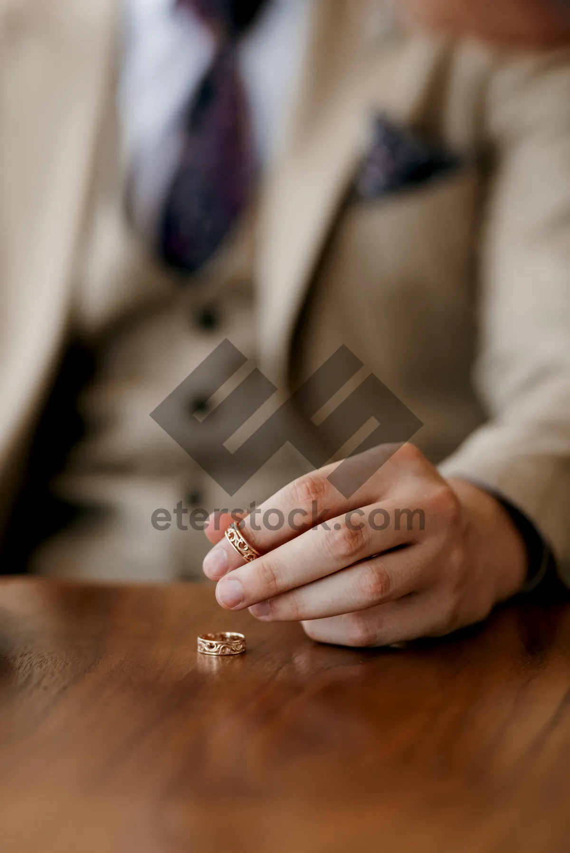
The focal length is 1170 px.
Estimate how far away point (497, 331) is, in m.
1.083
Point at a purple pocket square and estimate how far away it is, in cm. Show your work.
Position in the image: (401, 160)
Edges: (359, 171), (460, 154)
Size in the image = √((460 − 359)² + (171 − 154)²) = 102 px
True size ≈ 9.5 cm
Depth = focal length × true size / size in the image = 1170 × 9.5 / 102 = 109.0 cm
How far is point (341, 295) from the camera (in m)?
1.082
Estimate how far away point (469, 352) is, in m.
1.134
